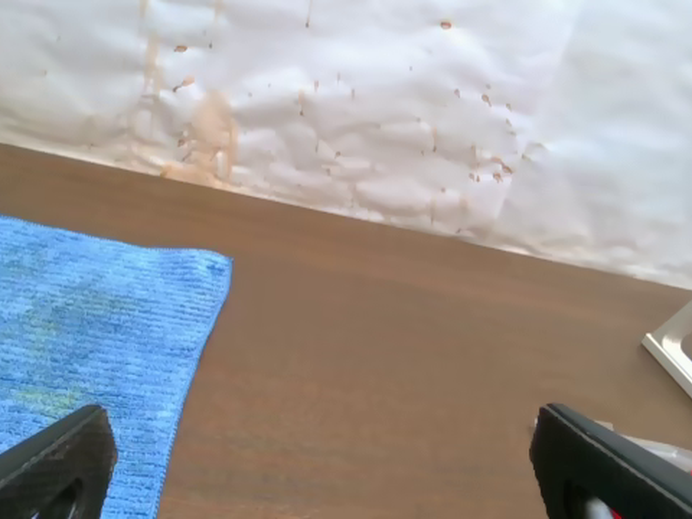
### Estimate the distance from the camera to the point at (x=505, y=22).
54.1 centimeters from the camera.

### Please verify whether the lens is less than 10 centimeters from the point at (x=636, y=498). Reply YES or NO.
YES.

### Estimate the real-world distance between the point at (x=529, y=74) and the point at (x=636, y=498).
Roughly 58.7 centimeters.

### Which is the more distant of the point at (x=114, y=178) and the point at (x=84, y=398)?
The point at (x=114, y=178) is the farther one.

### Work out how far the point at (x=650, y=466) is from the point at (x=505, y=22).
Close to 57.3 centimeters.

